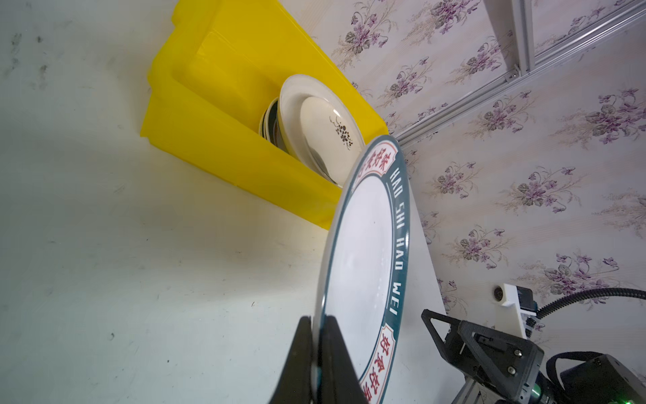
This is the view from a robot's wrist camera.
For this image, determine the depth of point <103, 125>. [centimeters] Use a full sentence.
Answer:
In camera coordinates, point <103, 125> has a depth of 21.0cm.
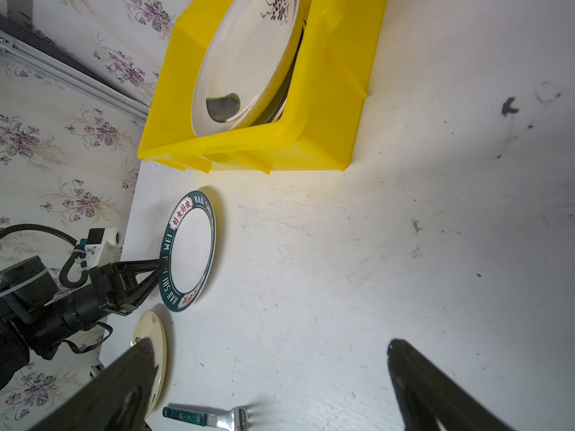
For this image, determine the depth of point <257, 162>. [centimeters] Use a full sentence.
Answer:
In camera coordinates, point <257, 162> has a depth of 26.2cm.
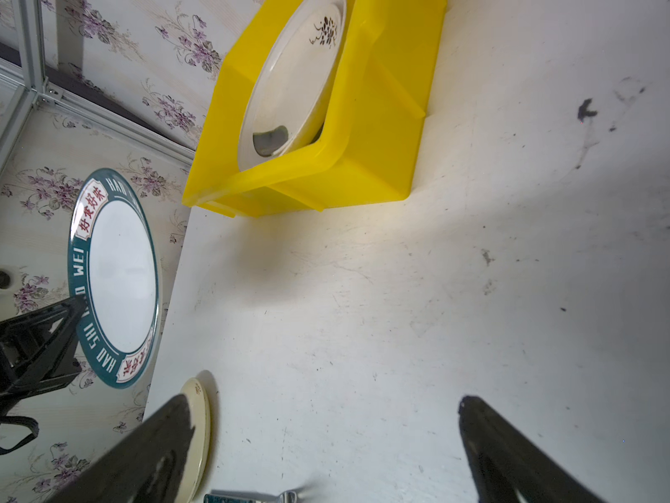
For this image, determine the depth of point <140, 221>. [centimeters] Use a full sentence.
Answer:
In camera coordinates, point <140, 221> has a depth of 21.9cm.
